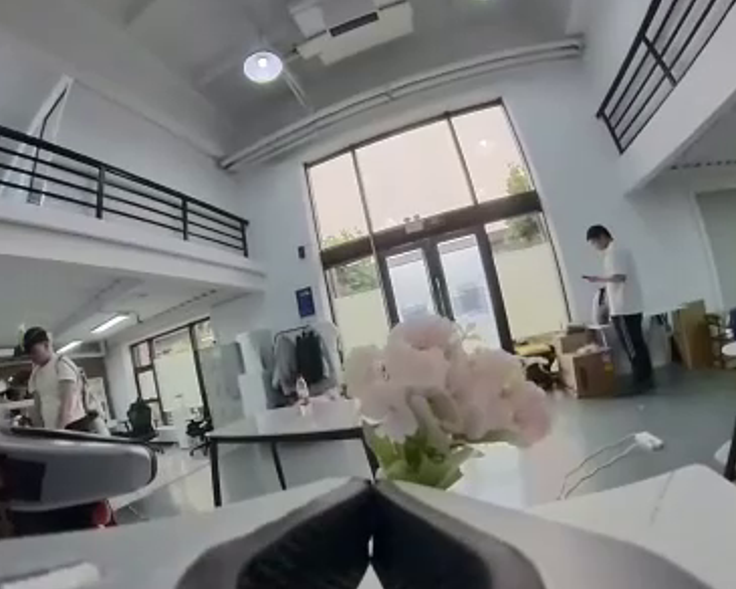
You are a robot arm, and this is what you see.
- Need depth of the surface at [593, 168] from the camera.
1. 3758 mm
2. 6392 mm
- 1. 3758 mm
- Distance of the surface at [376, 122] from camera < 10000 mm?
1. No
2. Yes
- 2. Yes
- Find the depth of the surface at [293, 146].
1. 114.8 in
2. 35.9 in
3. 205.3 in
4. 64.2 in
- 3. 205.3 in
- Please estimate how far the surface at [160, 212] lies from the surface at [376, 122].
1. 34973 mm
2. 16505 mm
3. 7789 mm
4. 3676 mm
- 4. 3676 mm
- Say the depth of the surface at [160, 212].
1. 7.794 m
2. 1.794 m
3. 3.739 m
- 3. 3.739 m
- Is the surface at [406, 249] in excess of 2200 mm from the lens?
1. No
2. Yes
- 2. Yes
